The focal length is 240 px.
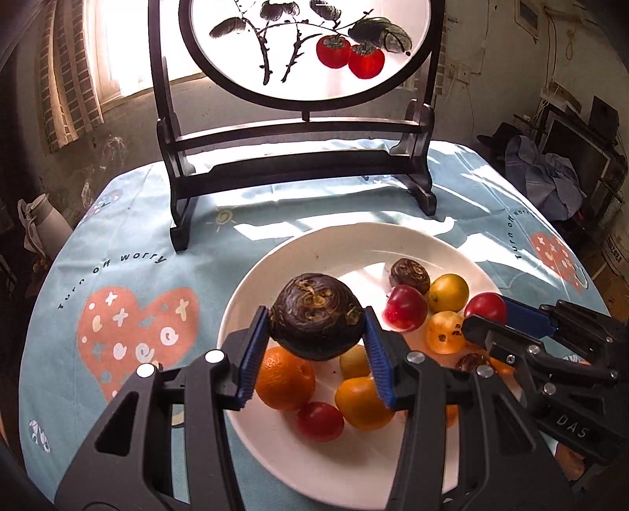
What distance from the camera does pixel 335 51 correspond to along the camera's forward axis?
0.666 ft

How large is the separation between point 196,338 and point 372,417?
0.504ft

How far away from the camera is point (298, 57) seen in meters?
0.209

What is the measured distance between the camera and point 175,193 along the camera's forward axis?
9.83 inches

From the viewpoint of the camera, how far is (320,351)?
10.1cm

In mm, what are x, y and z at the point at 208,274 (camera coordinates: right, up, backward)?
(-107, -25, -225)

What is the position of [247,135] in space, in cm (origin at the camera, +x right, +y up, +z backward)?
(-8.0, 13.6, -25.8)

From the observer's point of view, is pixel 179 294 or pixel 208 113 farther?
pixel 208 113

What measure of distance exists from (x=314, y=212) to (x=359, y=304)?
20.4 cm

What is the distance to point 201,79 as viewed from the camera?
0.624 metres

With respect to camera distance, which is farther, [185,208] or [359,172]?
[359,172]

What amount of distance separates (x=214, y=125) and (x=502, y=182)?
91.3 centimetres

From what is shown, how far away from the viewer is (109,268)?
218 millimetres

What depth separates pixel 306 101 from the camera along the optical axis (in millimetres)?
247

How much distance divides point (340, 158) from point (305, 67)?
0.136 meters

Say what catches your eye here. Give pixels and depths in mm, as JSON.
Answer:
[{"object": "dark chestnut", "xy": [317, 317], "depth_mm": 103}, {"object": "white plate", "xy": [342, 244], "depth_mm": 247}]

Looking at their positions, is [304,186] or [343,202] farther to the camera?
[304,186]

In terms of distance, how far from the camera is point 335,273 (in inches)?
9.27
